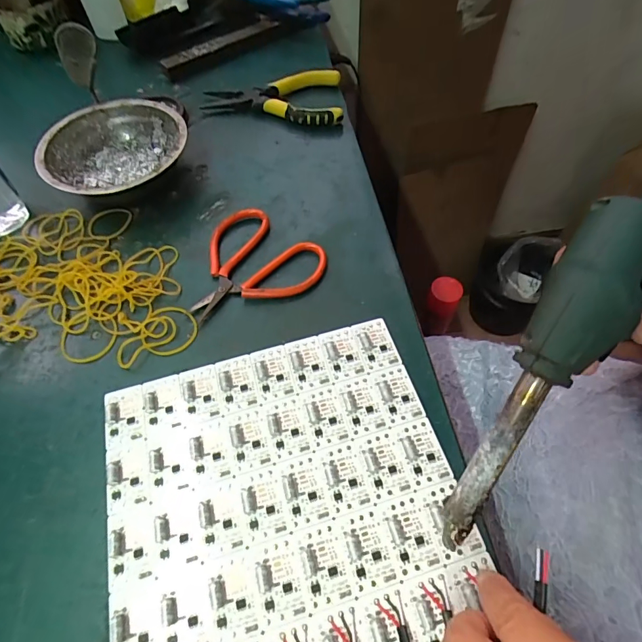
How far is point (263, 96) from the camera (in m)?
0.423
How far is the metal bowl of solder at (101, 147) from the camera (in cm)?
38.0
